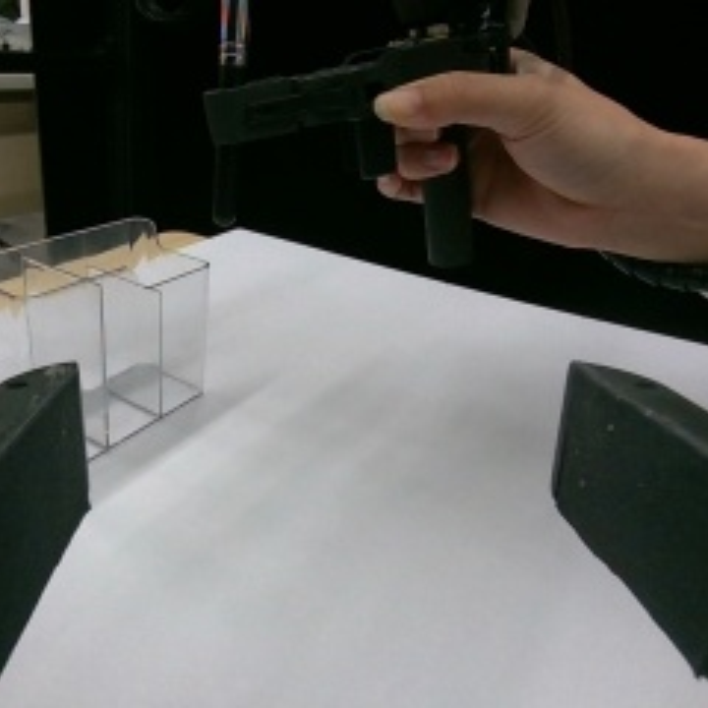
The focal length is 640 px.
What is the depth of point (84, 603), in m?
0.254
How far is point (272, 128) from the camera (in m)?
0.292
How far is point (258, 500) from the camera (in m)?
0.320
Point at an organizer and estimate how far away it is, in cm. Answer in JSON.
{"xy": [89, 299], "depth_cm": 29.6}
